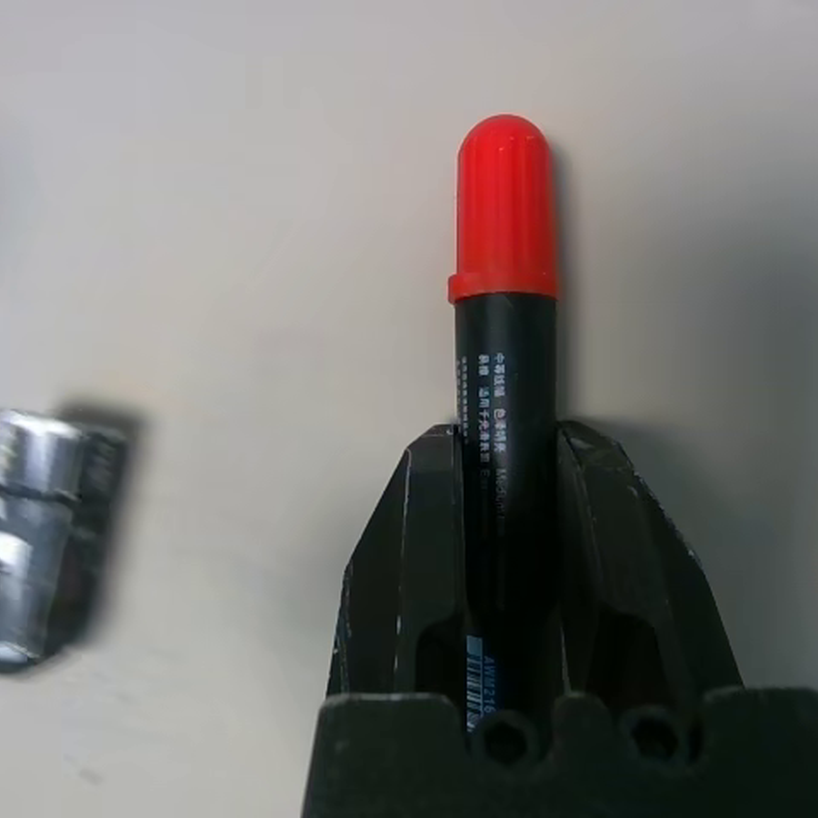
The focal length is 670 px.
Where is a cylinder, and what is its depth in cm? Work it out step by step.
Pixel: (29, 537)
Edges: (6, 672), (56, 416)
Apparent size = sqrt((56 - 6)**2 + (672 - 416)**2) = 261 px
Physical size ~ 4.3 cm
Depth = focal length * physical size / apparent size = 670 * 4.3 / 261 = 11.0 cm
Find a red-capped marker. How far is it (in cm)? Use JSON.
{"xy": [503, 324], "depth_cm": 11.0}
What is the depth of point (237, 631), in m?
0.12
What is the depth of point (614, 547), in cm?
8.6
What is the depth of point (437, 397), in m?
0.12
